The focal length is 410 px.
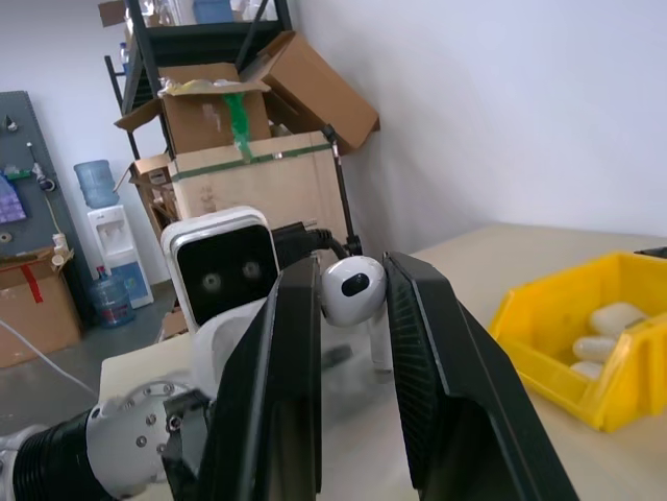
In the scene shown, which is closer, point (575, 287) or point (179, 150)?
point (575, 287)

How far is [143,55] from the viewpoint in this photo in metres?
1.111

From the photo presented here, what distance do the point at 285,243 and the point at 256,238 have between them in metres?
0.021

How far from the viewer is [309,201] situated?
42.97 inches

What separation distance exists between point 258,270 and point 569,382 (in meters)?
0.258

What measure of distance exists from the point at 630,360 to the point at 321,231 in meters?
0.241

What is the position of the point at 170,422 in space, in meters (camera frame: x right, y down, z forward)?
(-0.086, 0.095, 0.224)

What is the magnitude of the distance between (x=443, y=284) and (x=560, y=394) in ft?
0.971

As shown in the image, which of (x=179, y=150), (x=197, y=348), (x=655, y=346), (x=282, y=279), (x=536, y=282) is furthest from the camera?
(x=179, y=150)

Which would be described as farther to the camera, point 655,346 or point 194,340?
point 655,346

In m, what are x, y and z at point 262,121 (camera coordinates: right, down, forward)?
(-0.164, -0.319, 1.022)

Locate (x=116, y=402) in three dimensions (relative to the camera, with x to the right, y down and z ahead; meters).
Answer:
(-0.122, 0.087, 0.234)

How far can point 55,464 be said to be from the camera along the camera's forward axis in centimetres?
21.8

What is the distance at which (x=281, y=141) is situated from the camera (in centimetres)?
103.7

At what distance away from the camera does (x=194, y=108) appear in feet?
3.123

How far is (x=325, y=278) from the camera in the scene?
0.094 meters

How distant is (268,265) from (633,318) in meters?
0.392

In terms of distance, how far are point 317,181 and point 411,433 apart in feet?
3.446

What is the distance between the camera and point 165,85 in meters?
0.956

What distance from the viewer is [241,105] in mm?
978

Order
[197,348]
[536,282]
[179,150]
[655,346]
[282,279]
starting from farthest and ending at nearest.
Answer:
[179,150], [536,282], [655,346], [197,348], [282,279]

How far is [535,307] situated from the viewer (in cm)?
39.9
